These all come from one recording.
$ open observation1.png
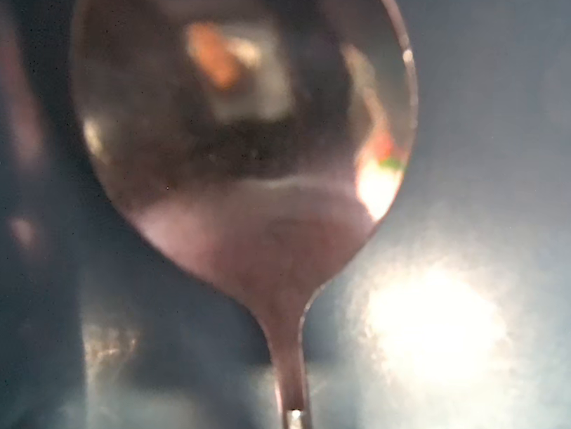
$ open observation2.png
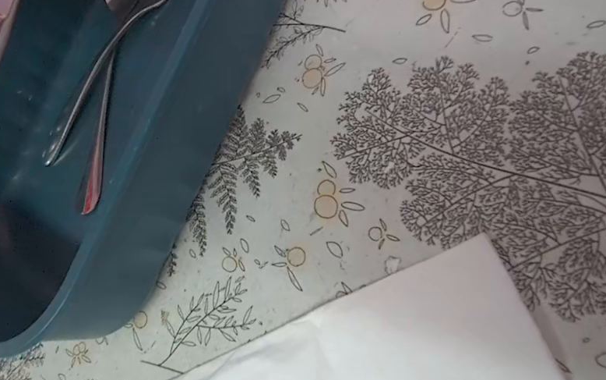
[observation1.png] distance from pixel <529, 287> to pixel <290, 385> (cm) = 4
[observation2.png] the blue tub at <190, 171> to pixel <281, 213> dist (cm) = 5
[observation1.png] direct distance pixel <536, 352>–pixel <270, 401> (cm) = 5
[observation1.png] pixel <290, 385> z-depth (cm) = 8
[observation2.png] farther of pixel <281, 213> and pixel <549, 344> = pixel <281, 213>
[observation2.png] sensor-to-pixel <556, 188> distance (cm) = 20
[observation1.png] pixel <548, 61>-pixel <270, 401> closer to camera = pixel <548, 61>
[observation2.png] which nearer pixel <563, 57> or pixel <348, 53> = pixel <563, 57>
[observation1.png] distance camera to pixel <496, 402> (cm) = 8
